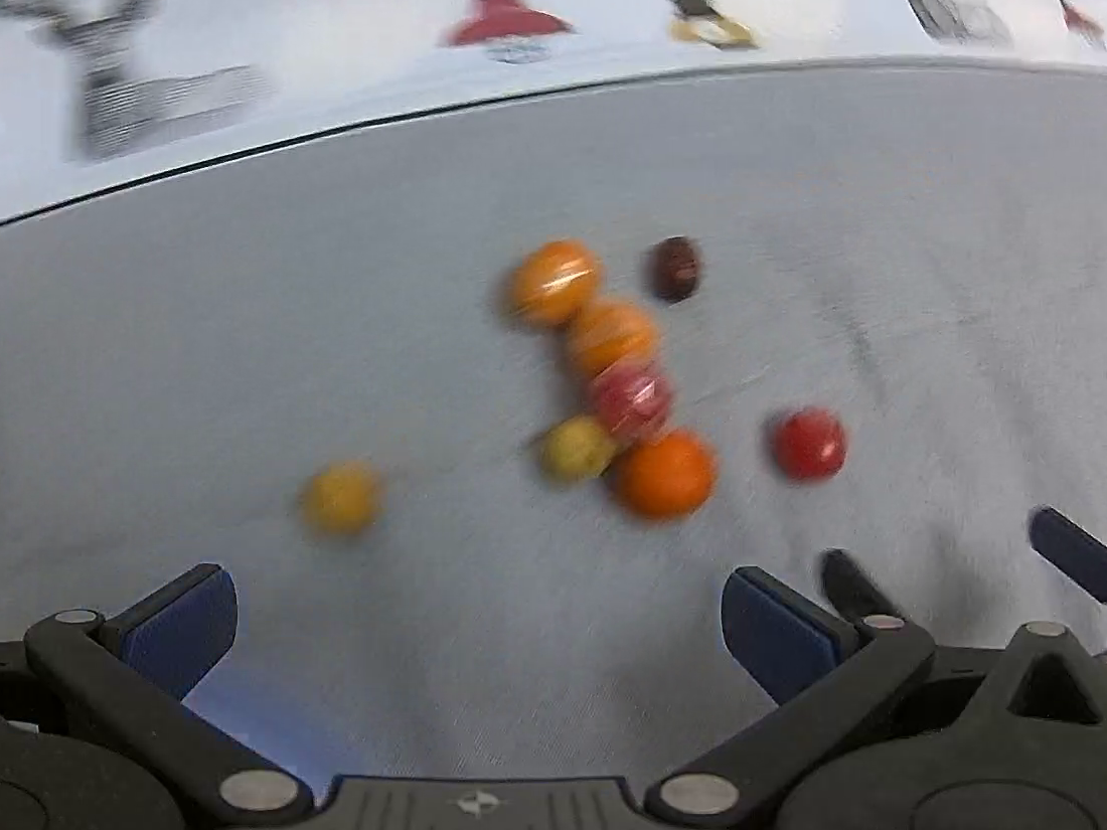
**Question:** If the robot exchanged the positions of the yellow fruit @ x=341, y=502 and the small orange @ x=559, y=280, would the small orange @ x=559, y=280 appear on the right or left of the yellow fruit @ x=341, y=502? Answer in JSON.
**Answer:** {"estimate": "left"}

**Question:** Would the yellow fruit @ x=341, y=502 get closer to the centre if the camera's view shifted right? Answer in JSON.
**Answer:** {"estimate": "no"}

